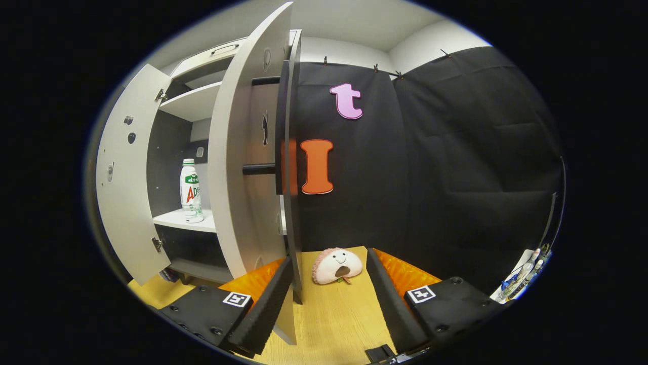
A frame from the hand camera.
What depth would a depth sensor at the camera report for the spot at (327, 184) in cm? 81.2
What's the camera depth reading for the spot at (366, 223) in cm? 87.9
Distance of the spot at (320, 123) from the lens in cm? 78.5
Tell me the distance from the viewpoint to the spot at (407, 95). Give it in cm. 82.6
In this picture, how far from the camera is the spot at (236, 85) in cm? 8.8
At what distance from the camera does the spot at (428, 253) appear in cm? 75.3
